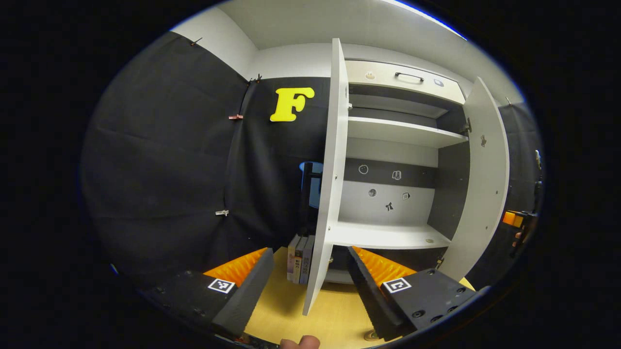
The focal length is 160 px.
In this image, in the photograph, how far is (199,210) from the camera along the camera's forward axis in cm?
66.6

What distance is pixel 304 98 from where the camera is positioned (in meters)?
0.948

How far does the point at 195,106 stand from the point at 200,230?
0.760 meters

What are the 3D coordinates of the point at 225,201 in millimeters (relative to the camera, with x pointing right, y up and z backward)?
(-529, -175, -865)

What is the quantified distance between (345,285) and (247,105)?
135.8cm

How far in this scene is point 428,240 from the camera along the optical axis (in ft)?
1.385

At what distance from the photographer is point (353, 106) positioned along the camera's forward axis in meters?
0.665

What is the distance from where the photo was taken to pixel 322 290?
0.533 meters

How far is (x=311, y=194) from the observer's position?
936 mm

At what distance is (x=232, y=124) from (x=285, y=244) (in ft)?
3.191

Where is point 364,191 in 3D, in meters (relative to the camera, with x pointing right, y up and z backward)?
(0.256, -0.076, -0.692)

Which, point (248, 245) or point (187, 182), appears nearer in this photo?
point (187, 182)

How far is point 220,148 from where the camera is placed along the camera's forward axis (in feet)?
2.622

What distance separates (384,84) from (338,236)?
0.632 meters

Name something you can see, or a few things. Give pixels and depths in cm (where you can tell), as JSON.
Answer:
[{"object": "white cabinet", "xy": [388, 235], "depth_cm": 51.7}, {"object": "table", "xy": [334, 315]}]

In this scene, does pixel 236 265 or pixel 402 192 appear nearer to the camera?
pixel 236 265

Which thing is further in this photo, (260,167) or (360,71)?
(260,167)

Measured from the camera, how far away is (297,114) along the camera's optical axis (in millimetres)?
953
